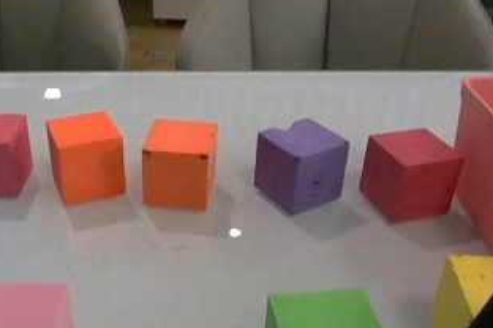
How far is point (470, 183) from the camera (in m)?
0.529
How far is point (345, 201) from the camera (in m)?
0.583
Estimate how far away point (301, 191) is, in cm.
55.9
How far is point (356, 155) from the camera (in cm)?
56.0
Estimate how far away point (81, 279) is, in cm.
50.1
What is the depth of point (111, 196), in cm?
59.9
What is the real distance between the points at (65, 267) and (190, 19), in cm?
57.2
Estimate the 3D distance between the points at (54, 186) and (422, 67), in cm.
62.9
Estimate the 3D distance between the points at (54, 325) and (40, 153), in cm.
28.7
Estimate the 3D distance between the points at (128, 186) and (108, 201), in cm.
2.4
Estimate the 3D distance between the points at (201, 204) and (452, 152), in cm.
23.2
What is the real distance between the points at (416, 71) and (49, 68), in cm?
58.4
